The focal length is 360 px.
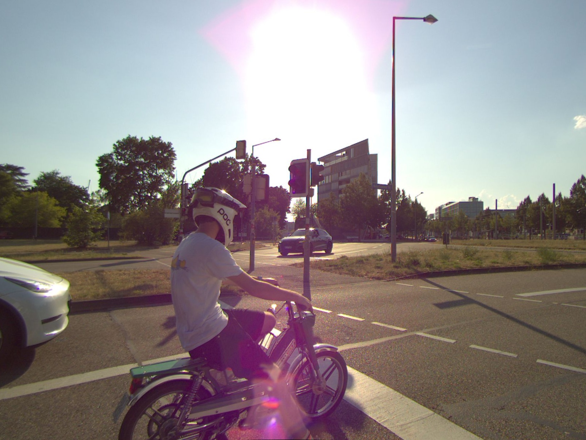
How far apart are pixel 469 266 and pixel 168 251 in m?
12.1

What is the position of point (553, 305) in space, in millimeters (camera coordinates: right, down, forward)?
(4948, 1565, 6905)

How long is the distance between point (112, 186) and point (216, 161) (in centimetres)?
2067

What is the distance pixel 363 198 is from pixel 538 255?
5538cm

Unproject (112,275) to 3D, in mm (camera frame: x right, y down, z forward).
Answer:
(-4565, 1360, 9050)

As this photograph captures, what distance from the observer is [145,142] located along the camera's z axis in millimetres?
67974

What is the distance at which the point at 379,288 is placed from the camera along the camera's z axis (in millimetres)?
8387

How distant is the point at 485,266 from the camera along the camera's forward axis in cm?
1260

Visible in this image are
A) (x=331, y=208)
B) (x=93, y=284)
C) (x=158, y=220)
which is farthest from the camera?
(x=331, y=208)

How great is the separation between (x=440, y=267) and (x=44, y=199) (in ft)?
247

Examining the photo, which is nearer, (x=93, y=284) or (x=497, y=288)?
(x=93, y=284)

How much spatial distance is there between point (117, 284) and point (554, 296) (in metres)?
9.48

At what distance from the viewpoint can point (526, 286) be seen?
8.90m

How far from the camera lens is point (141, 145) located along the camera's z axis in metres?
67.6

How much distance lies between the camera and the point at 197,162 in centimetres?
2242

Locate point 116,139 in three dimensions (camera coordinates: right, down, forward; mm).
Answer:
(-35023, -15412, 71298)

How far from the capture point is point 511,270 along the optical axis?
39.7 feet

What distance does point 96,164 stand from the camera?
6906 centimetres

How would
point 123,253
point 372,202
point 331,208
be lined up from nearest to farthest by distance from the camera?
point 123,253, point 331,208, point 372,202

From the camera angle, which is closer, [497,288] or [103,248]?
[497,288]

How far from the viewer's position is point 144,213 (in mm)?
32562

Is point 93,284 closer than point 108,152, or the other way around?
point 93,284

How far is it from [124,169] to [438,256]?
226ft
